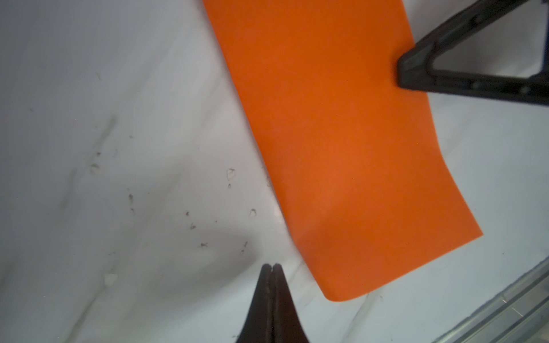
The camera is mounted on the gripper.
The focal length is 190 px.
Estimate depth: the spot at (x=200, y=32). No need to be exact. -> 85 mm.
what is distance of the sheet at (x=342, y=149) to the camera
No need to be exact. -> 107 mm.
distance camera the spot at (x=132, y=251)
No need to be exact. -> 94 mm.
